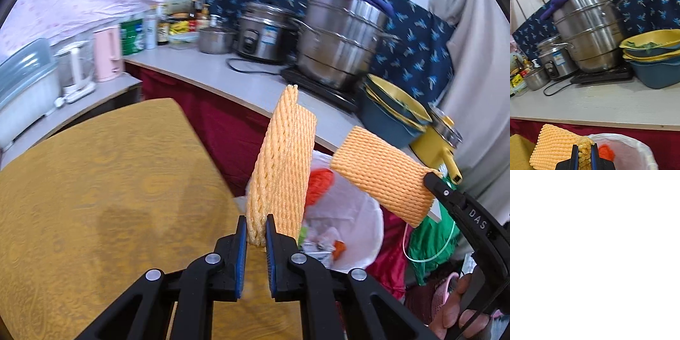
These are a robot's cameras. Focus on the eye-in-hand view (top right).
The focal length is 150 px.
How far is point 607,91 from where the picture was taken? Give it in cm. 53.2
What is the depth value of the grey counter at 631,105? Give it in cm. 39.9
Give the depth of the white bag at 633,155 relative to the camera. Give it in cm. 30.8
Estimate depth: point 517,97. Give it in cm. 100.2
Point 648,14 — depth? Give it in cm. 72.0
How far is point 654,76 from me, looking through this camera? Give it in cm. 39.9
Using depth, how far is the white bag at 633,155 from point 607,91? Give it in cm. 26.9
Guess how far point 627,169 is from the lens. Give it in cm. 35.3
